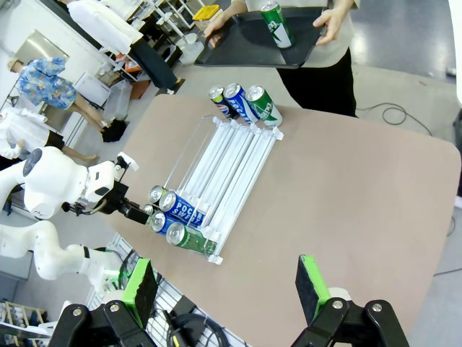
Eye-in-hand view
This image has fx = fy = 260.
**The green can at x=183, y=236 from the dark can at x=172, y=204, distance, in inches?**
3.6 in

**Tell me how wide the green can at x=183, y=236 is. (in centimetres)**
4.7 cm

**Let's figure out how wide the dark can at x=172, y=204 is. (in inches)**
1.9 in

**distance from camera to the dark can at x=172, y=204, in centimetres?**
60.2 cm

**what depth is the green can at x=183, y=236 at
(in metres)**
0.549 m

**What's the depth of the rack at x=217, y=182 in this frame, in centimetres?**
73.7 cm

